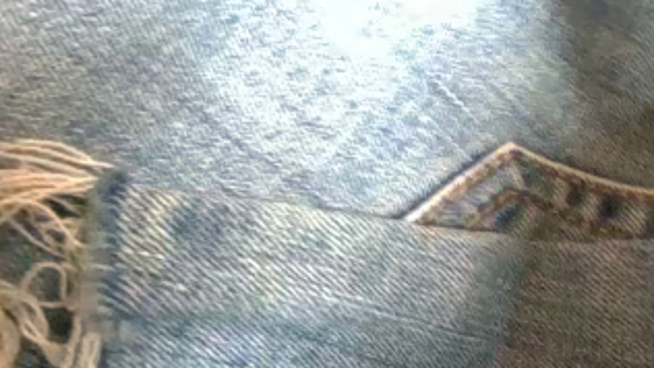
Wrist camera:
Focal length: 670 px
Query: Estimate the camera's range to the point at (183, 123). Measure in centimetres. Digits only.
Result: 9.7
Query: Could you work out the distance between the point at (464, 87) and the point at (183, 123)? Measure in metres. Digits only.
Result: 0.044
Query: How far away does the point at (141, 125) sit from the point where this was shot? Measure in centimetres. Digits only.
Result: 9.5
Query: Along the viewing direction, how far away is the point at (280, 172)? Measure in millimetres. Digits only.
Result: 99
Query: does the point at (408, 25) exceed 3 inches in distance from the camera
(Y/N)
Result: Y
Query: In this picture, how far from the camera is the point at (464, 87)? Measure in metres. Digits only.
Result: 0.109
